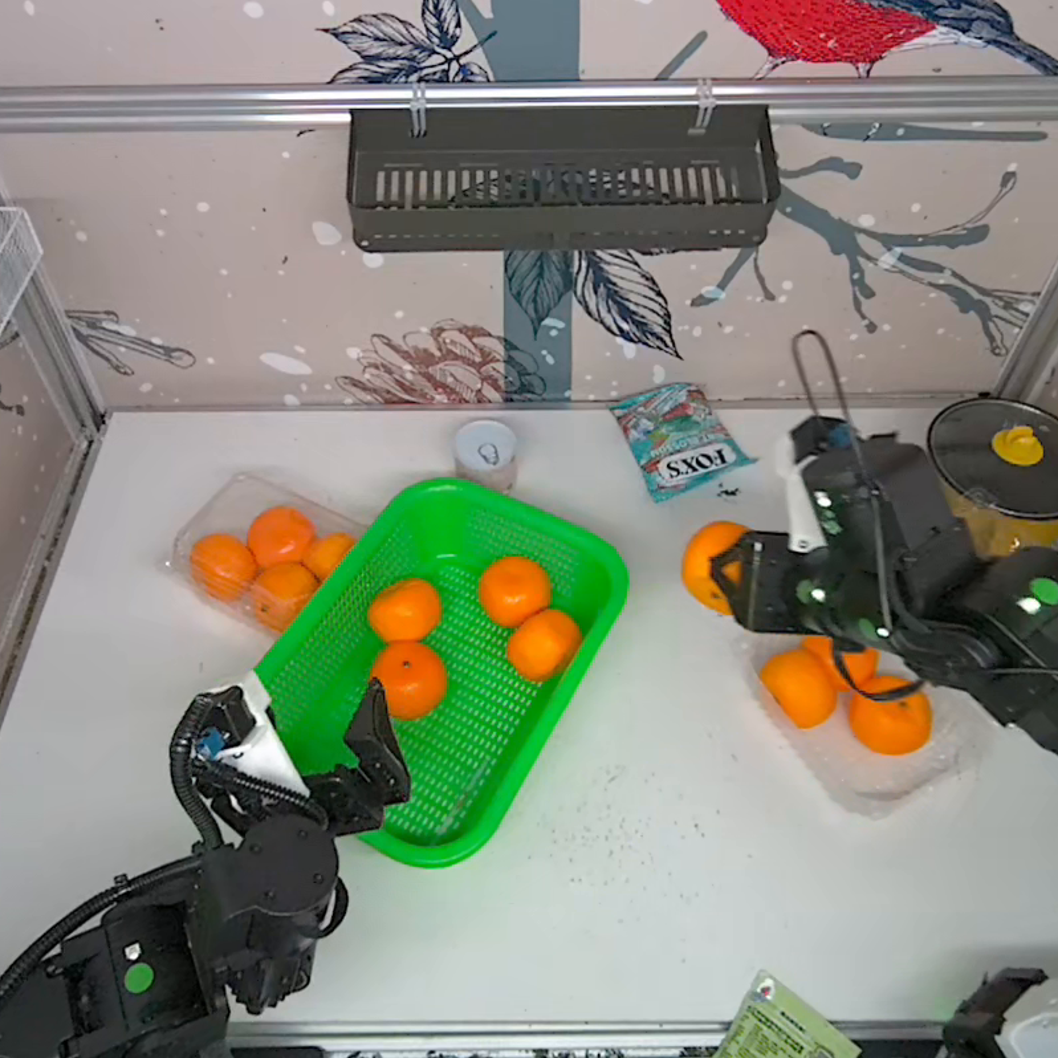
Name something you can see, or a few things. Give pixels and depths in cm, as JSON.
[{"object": "green snack packet", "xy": [780, 1049], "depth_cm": 76.2}]
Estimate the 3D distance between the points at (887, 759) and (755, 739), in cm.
12.3
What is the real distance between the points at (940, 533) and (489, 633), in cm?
56.4
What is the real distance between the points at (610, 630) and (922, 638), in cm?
44.8
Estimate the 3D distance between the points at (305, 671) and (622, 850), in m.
0.340
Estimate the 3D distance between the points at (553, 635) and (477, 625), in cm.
11.9
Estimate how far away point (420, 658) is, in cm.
93.8
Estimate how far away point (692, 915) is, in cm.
84.2
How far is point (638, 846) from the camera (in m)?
0.878
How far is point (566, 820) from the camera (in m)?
0.896
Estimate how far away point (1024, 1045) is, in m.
0.625
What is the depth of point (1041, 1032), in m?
0.613
